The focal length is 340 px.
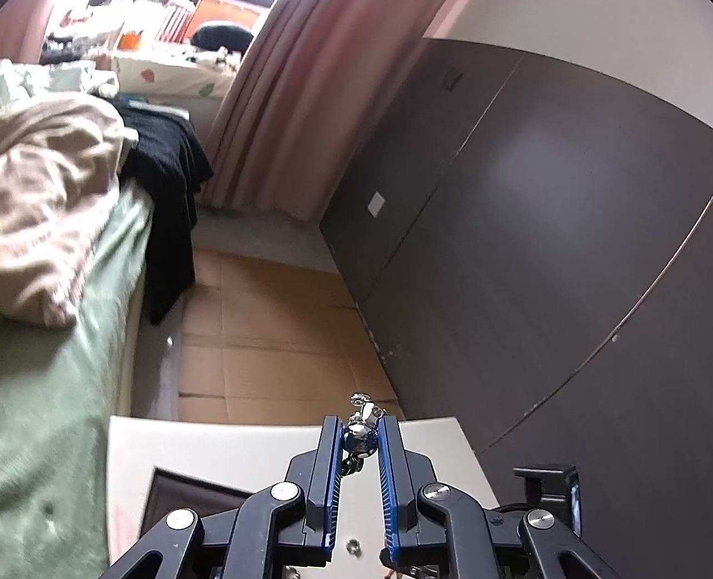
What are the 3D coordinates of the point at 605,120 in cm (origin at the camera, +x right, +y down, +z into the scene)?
(61.3, -45.4, 60.8)

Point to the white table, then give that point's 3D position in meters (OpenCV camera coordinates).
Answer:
(223, 446), at (-0.129, 0.146, 0.283)

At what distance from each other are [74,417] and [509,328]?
86.8cm

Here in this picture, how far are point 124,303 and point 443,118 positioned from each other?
1178 mm

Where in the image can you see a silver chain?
[364, 424]

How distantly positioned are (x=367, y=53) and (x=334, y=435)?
159.7 cm

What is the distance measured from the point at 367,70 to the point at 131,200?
1206 millimetres

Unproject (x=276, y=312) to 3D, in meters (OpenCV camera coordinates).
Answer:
(-0.280, 0.077, 1.170)

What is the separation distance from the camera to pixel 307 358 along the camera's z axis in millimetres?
1064

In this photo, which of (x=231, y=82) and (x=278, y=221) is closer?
(x=231, y=82)

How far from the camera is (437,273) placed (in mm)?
1052

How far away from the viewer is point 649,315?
494 millimetres

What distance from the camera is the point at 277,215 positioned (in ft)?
5.74

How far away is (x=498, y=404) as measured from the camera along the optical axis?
2.523 ft

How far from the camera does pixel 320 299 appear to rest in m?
1.35

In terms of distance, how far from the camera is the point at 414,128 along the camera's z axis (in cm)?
128.1

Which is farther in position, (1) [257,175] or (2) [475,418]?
(1) [257,175]

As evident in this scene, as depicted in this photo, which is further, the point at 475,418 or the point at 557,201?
the point at 475,418

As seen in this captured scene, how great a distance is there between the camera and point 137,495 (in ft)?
0.66

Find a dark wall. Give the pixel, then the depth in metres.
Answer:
(577, 285), 0.653 metres
